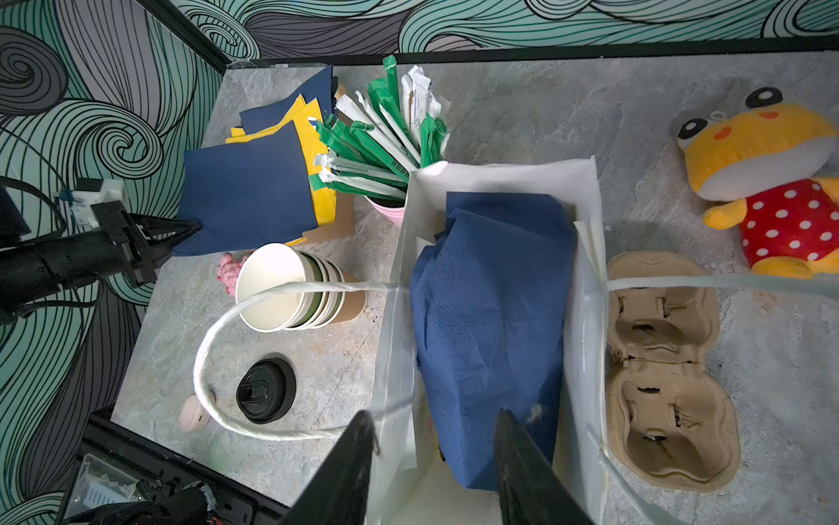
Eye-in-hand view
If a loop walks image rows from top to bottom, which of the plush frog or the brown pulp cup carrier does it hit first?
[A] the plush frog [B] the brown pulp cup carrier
A
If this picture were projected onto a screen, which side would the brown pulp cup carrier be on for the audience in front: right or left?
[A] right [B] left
A
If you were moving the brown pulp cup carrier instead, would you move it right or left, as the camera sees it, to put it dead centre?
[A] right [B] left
B
